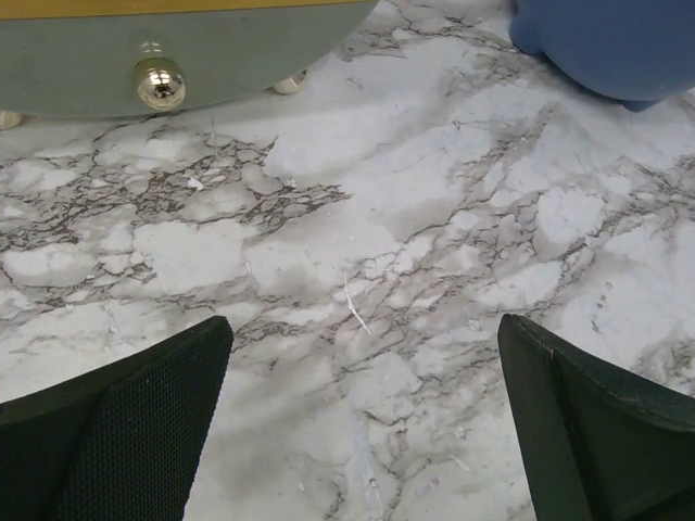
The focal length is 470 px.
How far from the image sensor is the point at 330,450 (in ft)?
0.86

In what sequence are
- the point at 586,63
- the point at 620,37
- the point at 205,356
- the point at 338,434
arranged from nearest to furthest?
the point at 205,356, the point at 338,434, the point at 620,37, the point at 586,63

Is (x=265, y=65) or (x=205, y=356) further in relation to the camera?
(x=265, y=65)

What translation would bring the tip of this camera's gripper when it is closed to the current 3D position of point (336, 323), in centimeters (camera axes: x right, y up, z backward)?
(-1.1, -1.7, -13.2)

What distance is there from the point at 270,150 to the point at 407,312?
0.432 ft

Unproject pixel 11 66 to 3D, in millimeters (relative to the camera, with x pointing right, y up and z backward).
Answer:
(-135, 78, -201)

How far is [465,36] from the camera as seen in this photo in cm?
36.3

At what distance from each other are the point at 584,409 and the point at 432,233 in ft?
0.76

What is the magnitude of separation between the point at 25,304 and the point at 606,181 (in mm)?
397

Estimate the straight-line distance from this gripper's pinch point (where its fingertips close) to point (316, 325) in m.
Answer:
0.13

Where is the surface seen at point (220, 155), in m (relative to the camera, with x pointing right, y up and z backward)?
(-0.075, 0.062, -0.288)

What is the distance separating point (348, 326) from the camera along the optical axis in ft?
0.93

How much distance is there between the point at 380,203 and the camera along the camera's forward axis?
1.009 feet

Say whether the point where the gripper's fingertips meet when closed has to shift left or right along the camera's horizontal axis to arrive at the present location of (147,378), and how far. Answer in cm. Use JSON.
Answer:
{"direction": "left", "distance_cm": 4.6}

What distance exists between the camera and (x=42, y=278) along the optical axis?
0.25 meters

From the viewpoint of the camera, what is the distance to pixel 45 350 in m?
0.24

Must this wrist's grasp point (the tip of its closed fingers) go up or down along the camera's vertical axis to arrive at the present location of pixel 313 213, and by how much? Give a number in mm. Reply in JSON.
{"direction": "up", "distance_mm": 49}

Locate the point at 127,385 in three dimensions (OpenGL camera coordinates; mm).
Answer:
(-42, -24, -93)

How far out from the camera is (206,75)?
245mm

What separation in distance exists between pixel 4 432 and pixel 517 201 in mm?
327

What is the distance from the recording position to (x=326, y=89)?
0.32 metres

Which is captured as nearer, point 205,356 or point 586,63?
point 205,356

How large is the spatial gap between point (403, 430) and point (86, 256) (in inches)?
7.81

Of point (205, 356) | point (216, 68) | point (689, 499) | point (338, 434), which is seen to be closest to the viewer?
point (689, 499)

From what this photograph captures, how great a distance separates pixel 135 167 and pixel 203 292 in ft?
0.26

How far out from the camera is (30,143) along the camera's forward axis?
0.26 metres

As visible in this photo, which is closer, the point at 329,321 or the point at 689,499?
the point at 689,499
